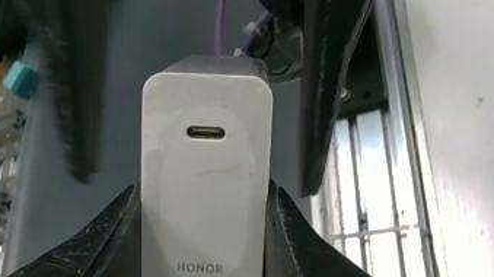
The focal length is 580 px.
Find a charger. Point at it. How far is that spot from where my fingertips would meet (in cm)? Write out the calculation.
Where the fingertips would meet: pixel (205, 196), depth ≈ 14.9 cm
Charger: pixel (206, 105), depth ≈ 12.4 cm
Forward = object depth - fingertip depth = 12.4 - 14.9 = -2.5 cm
Right of the fingertips ≈ 0.1 cm
Down from the fingertips ≈ -2.3 cm
Total distance = √(forward² + right² + down²) = √((-2.5)² + 0.1² + (-2.3)²) = 3.4 cm
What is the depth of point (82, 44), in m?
0.152
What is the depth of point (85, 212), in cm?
65.4
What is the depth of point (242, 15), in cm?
63.1
